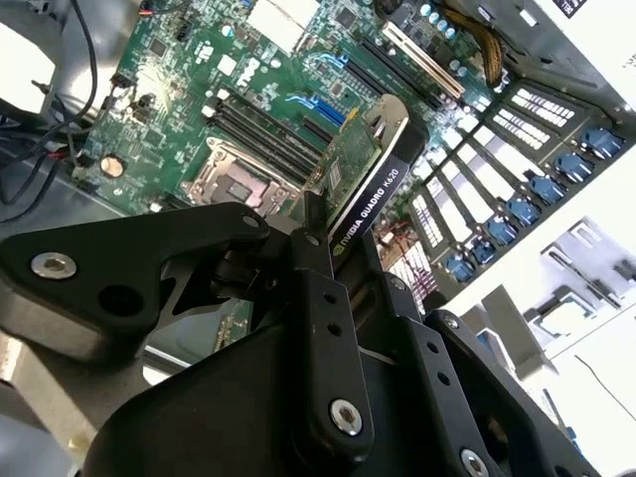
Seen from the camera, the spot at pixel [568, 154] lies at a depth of 0.253 metres.
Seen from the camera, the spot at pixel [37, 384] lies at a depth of 0.064 metres.
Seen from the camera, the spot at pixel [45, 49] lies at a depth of 0.257 metres.
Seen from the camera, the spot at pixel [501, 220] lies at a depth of 0.279 metres.
